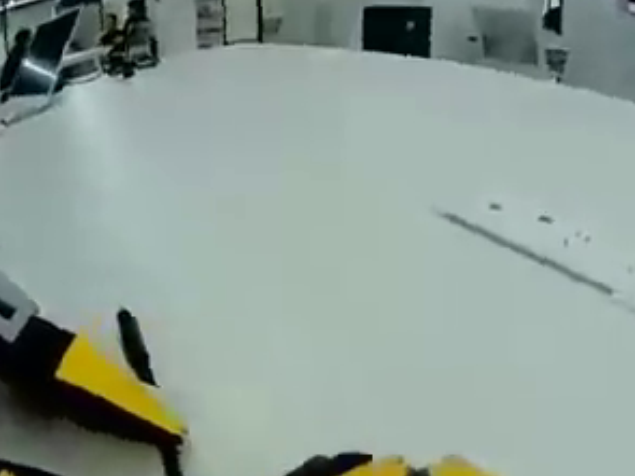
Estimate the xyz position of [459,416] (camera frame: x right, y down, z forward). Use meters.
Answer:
(0.049, 0.065, 0.148)

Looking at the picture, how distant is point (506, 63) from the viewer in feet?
7.240

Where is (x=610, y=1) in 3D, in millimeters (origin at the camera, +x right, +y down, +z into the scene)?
(1341, -1175, 1623)

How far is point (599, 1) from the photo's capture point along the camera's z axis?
166.3cm

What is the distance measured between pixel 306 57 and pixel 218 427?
1083 mm

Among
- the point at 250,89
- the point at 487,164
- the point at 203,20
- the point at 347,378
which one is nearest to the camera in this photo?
the point at 347,378

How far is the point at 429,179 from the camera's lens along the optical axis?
0.336 meters

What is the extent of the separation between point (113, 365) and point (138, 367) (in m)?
0.044

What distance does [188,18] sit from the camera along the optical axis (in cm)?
524.7

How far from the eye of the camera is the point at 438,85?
0.681 m

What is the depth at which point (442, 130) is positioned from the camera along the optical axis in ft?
1.486

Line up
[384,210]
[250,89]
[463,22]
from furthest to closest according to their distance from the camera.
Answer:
1. [463,22]
2. [250,89]
3. [384,210]

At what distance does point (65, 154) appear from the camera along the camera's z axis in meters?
0.520

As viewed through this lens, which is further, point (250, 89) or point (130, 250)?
point (250, 89)

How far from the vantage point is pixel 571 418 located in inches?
5.35

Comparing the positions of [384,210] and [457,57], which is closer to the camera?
[384,210]

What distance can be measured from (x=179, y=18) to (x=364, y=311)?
6.040m

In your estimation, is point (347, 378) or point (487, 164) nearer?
point (347, 378)

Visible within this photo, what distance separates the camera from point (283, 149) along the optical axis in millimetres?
422

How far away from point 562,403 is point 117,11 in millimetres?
6541

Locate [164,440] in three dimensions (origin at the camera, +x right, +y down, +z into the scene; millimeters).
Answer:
(-55, 68, 139)

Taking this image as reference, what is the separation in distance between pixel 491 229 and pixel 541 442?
0.153 m

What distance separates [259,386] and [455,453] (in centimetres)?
7.9
